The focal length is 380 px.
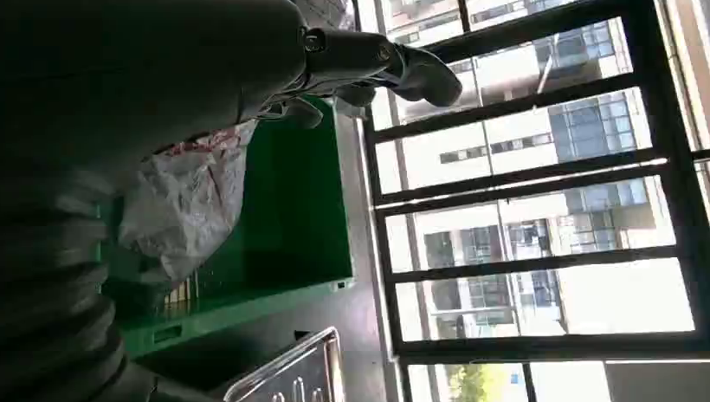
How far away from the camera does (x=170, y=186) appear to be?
10.06 inches

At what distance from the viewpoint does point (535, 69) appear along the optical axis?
48.22 inches

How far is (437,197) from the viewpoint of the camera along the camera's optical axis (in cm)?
132.6

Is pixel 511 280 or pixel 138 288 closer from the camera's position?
pixel 138 288

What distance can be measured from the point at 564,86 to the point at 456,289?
2.456 ft

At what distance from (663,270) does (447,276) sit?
61.8cm

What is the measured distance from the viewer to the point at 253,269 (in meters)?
0.399

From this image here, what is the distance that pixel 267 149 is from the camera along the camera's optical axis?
0.457m

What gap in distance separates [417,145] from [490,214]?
0.350 metres

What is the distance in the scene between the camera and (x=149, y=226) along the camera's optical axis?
0.244 m

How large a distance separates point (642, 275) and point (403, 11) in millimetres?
1190

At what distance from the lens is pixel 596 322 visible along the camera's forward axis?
1.124 meters

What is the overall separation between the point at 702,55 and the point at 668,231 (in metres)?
0.493

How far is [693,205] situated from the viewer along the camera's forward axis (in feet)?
3.377

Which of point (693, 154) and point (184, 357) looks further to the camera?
point (693, 154)

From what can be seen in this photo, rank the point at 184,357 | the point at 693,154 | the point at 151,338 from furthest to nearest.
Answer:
the point at 693,154 > the point at 184,357 > the point at 151,338

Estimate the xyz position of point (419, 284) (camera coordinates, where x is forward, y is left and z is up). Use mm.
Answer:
(1331, -229, -296)

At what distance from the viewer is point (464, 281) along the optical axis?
50.32 inches

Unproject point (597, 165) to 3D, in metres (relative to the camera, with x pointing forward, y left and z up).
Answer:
(1.140, -0.743, 0.108)

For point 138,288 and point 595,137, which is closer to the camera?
point 138,288

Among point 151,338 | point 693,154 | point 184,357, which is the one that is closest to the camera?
point 151,338

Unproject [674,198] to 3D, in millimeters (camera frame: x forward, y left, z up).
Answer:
(1051, -909, 6)

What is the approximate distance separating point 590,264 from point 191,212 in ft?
4.017
